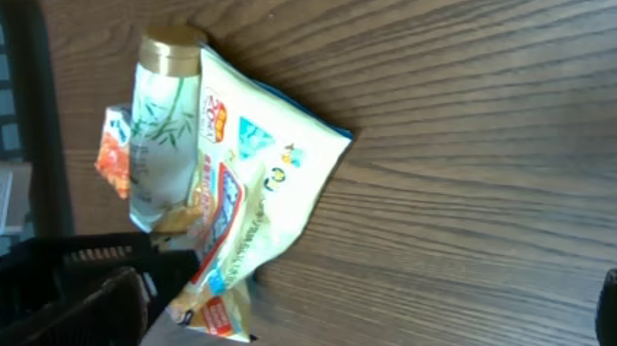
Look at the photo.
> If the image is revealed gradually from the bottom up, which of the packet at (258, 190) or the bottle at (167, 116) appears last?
The bottle.
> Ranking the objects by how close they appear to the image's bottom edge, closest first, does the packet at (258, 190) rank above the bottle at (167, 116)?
Yes.
